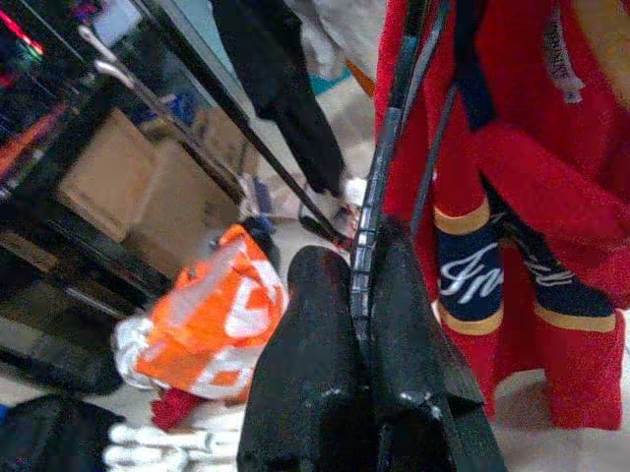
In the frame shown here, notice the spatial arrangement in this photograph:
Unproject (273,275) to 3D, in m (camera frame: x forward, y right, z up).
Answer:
(0.993, -0.113, -0.101)

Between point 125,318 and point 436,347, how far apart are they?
1.34 metres

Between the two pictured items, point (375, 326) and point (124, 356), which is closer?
point (375, 326)

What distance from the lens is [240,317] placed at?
0.91m

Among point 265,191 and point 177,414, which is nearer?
point 177,414

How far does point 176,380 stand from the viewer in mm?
906

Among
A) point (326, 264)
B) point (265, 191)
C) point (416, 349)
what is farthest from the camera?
point (265, 191)

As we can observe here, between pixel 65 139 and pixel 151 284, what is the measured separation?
0.43 m

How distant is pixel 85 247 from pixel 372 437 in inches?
42.64

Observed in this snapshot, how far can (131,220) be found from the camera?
3.664ft

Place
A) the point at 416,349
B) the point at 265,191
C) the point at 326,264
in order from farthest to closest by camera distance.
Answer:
the point at 265,191 → the point at 326,264 → the point at 416,349

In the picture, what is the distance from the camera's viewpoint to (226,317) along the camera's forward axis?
0.90 metres

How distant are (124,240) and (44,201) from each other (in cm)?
21.2

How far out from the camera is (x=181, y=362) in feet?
2.90

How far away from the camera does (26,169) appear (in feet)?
2.96

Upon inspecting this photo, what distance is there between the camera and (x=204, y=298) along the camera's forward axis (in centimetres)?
89.2

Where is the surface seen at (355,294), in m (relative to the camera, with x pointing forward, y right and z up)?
(0.071, 0.006, -0.010)

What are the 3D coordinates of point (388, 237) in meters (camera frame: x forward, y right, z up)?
(0.083, 0.014, -0.001)

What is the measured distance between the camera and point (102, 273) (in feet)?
3.45

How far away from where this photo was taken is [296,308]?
7.1 cm

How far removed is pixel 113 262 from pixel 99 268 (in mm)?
44

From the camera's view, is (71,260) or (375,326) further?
(71,260)

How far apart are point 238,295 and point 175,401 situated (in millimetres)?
359
